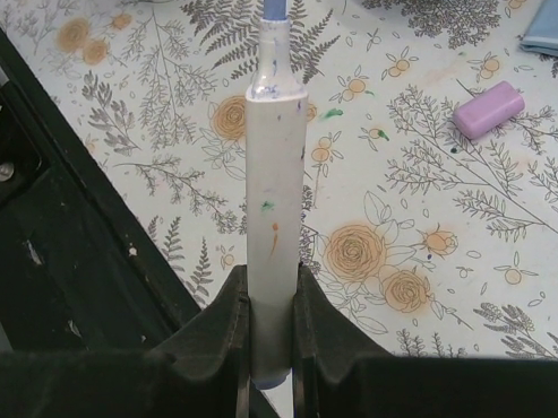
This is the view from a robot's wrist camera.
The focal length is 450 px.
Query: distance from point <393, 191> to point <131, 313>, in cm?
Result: Straight line: 21.3 centimetres.
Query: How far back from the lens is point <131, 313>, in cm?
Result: About 33.5 centimetres from the camera.
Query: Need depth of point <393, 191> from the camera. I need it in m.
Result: Depth: 0.305 metres.
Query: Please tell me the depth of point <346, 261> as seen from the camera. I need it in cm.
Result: Around 29.9 centimetres.
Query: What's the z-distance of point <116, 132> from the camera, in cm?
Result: Somewhere near 38.9 centimetres.
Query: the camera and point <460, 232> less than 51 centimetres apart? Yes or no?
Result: Yes.
